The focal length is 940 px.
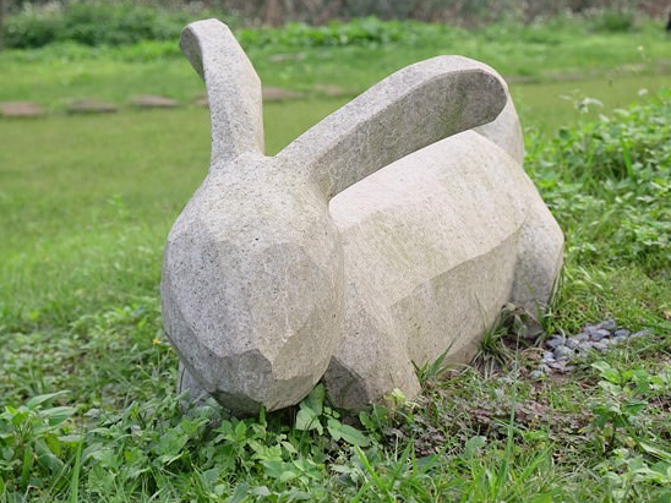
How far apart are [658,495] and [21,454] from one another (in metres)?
1.58

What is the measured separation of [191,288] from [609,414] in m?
1.08

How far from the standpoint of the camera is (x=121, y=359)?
341 cm

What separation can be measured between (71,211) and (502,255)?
12.6 ft

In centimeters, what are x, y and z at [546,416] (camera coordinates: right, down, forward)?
(56, 44, 250)

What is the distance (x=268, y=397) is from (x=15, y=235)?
392 cm

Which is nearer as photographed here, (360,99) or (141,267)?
(360,99)

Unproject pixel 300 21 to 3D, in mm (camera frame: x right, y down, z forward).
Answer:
(-480, -3163, 12849)

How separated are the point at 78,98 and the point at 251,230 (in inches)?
292

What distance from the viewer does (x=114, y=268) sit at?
4490mm

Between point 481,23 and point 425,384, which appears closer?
point 425,384

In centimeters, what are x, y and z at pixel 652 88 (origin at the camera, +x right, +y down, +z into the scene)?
(246, -126, 727)

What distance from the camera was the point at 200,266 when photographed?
2113 millimetres

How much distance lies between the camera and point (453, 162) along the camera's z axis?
3069 mm

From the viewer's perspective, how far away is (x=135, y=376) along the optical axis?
328cm

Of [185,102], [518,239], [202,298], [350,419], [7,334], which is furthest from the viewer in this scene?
[185,102]

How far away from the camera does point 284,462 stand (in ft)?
7.54

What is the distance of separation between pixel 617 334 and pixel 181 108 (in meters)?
6.19

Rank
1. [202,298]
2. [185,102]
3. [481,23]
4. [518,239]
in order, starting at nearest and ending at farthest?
1. [202,298]
2. [518,239]
3. [185,102]
4. [481,23]

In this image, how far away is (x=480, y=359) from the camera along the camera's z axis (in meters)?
3.01

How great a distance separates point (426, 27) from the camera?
1136 cm

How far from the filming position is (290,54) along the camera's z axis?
10380 mm

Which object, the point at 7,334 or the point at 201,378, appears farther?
the point at 7,334
